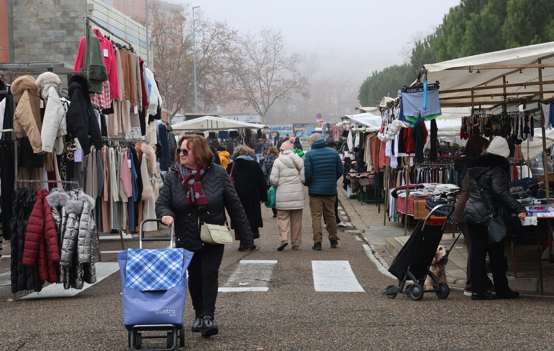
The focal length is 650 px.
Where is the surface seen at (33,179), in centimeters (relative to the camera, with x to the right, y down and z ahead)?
(-318, 5, 844)

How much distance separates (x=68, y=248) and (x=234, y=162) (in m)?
5.26

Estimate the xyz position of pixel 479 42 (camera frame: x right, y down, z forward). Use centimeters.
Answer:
(1054, -693, 3378)

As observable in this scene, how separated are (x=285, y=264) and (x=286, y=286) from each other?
1860 mm

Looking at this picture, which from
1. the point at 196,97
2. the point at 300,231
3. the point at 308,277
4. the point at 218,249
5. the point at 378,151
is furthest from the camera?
the point at 196,97

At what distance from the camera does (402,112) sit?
983cm

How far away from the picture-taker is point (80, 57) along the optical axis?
9.69 meters

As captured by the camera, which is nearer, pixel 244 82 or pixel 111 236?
pixel 111 236

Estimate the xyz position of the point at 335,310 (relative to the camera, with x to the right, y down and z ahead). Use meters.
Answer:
(0.62, 1.43, 6.87)

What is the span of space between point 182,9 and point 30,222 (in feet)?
181

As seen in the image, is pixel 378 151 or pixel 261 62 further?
pixel 261 62

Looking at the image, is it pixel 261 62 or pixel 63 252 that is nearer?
pixel 63 252

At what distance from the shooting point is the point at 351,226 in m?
15.3

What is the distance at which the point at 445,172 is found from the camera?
1404 cm

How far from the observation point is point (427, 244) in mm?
7463

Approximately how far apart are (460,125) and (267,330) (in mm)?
12603

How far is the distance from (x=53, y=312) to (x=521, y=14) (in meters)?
26.1

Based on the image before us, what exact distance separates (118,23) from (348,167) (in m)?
23.1

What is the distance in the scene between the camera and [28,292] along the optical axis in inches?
329

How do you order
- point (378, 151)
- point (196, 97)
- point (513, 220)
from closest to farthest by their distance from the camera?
point (513, 220), point (378, 151), point (196, 97)

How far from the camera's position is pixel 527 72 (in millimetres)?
10168

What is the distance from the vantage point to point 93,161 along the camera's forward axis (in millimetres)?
10671

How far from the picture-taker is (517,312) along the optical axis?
258 inches
